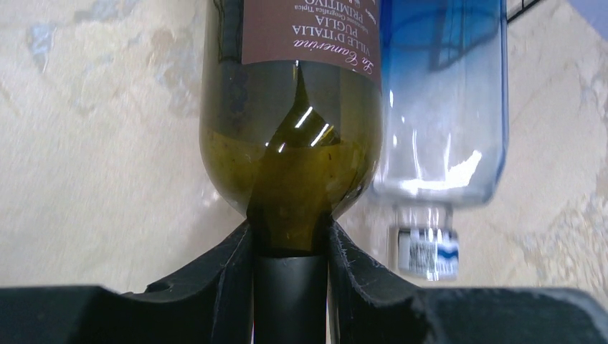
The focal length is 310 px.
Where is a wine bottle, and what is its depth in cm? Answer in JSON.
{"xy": [292, 116], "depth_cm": 9.8}
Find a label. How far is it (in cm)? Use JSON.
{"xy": [323, 31], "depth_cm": 9.8}
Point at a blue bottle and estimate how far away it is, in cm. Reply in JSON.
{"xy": [465, 158], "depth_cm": 23.0}
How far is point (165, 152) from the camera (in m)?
0.179
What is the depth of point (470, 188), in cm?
22.9
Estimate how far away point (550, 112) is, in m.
0.260
